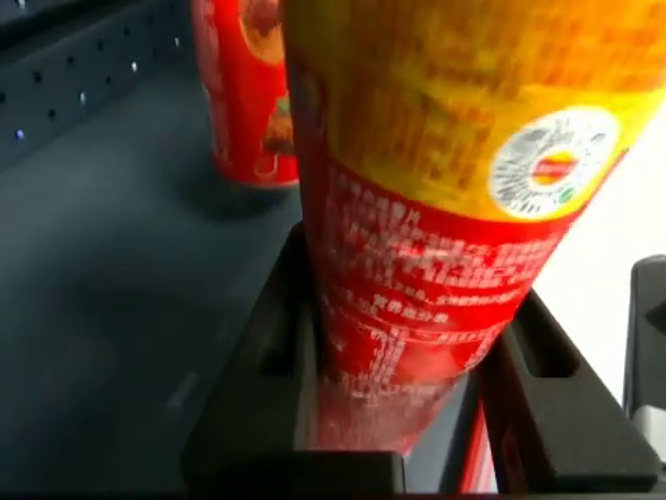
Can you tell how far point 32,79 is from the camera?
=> 9.9in.
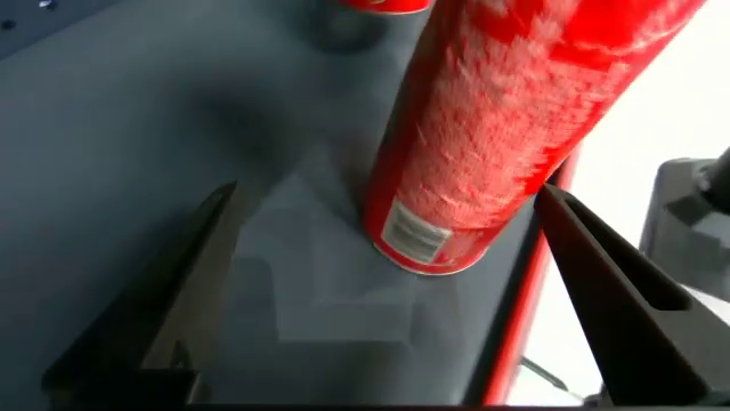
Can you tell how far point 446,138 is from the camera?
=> 3.9in.
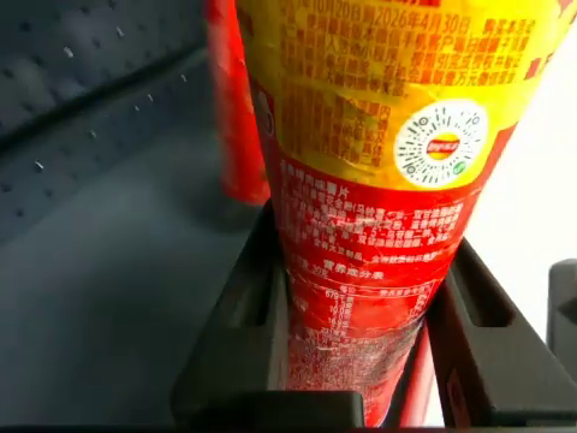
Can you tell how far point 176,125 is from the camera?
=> 15.4in.
